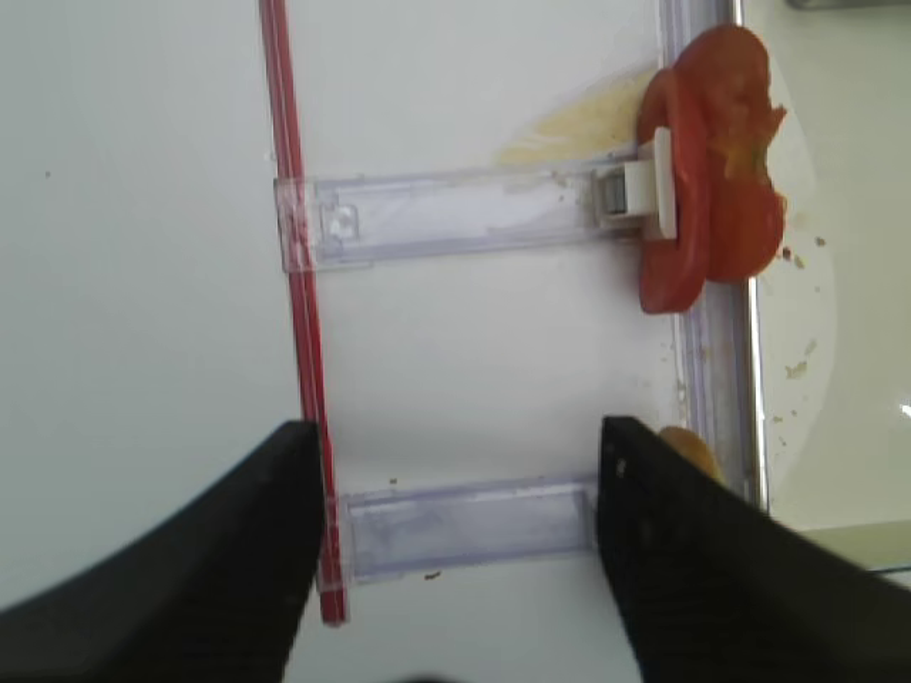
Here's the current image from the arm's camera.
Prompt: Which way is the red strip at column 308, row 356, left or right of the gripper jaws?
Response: From what I can see, left.

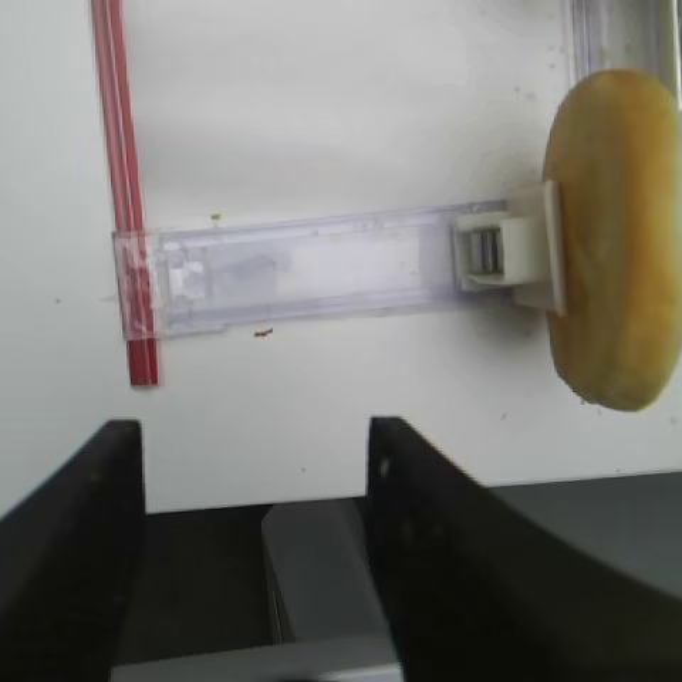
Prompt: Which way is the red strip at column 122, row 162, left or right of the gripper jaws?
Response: From what I can see, left.

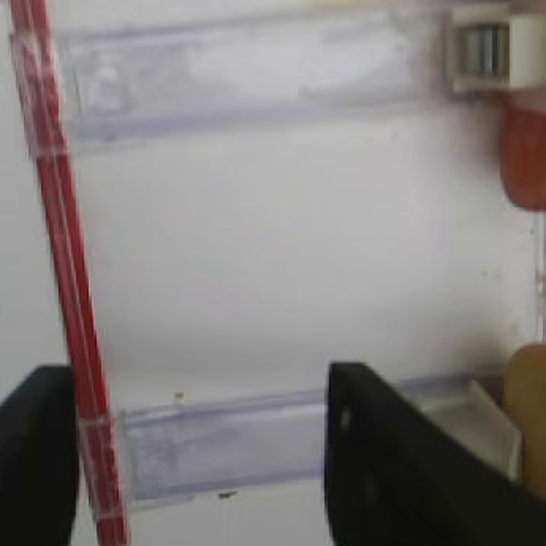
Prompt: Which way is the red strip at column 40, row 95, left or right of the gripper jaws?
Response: From what I can see, left.

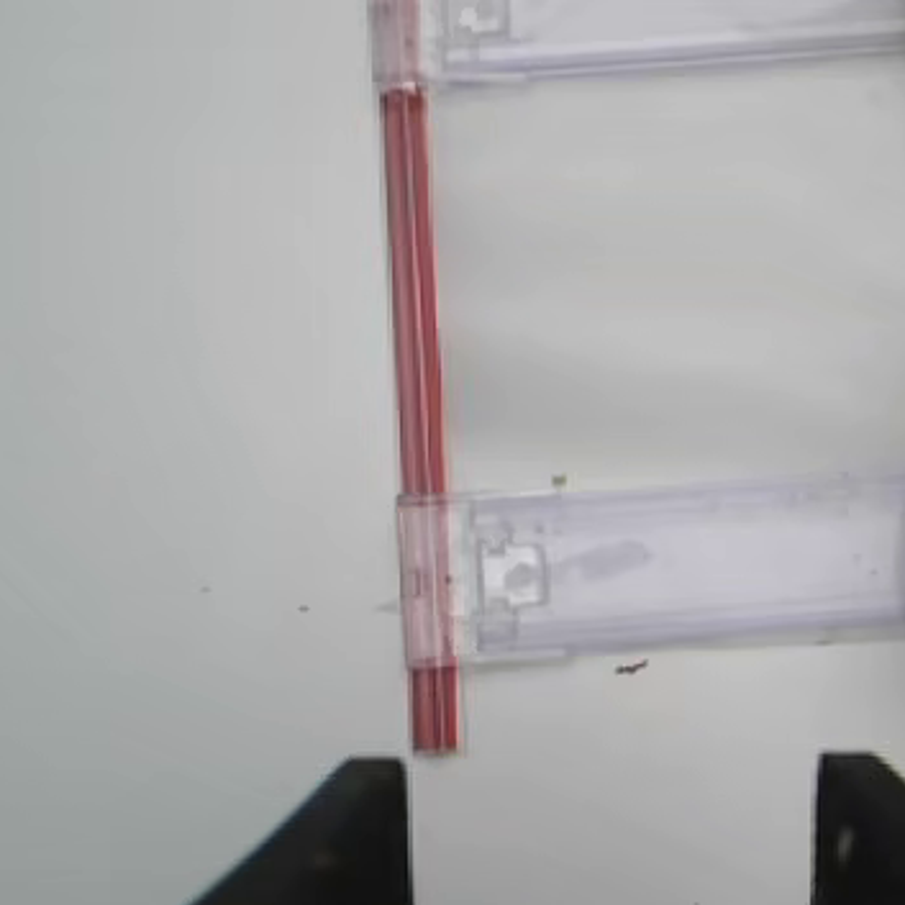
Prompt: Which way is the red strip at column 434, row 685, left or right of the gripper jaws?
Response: From what I can see, left.

